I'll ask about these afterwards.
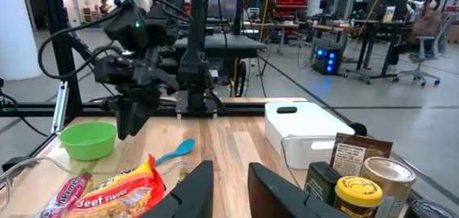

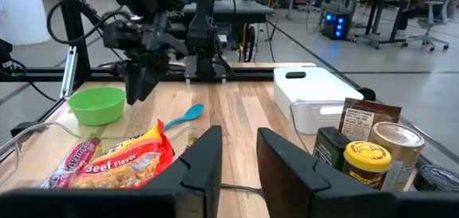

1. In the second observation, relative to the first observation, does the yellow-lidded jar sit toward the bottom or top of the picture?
Top
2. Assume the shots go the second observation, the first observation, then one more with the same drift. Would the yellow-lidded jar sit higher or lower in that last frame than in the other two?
Lower
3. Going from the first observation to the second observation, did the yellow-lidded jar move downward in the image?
No
